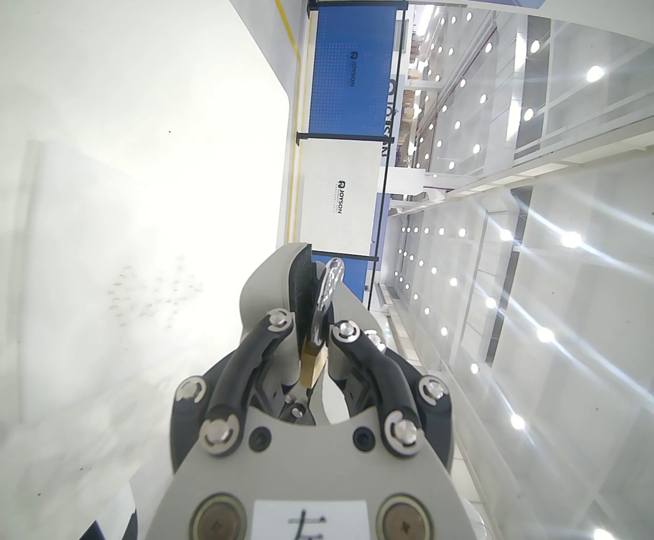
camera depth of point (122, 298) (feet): 0.7
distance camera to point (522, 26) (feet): 15.7
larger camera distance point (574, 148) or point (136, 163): point (574, 148)
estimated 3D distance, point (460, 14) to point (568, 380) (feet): 31.3
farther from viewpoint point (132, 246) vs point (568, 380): point (568, 380)
